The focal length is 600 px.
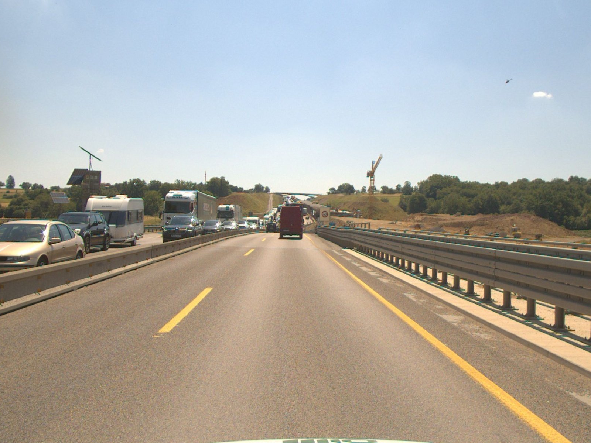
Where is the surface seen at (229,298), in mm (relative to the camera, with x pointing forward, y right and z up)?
(11724, -1297, -1448)

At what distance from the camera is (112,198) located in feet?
107

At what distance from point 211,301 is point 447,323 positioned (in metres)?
4.49

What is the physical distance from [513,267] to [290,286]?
575 centimetres

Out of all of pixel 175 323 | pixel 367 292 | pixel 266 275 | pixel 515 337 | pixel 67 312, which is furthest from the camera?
pixel 266 275

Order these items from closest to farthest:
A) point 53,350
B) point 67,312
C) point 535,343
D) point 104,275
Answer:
point 53,350 < point 535,343 < point 67,312 < point 104,275

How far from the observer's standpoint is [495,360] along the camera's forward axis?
6705 millimetres

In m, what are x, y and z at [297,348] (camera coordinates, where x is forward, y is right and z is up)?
(7.32, 0.02, -1.48)

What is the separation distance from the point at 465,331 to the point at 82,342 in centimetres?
519

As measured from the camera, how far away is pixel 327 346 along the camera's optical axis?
24.0 feet

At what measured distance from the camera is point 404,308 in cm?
1076

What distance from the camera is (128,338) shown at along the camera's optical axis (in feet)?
25.1

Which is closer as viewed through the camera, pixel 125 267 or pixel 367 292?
pixel 367 292

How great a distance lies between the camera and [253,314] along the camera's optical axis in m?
9.75

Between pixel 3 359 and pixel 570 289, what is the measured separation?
6889 mm

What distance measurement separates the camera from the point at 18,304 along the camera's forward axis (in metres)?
9.82

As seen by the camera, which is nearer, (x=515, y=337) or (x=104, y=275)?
(x=515, y=337)

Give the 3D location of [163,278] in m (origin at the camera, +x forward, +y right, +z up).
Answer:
(15.36, -3.38, -1.41)

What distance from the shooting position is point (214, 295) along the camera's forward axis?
12130 millimetres

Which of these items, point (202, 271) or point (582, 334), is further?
point (202, 271)

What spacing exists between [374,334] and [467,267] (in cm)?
479

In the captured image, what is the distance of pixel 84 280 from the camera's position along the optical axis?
43.6 feet

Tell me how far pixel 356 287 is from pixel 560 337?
6609mm
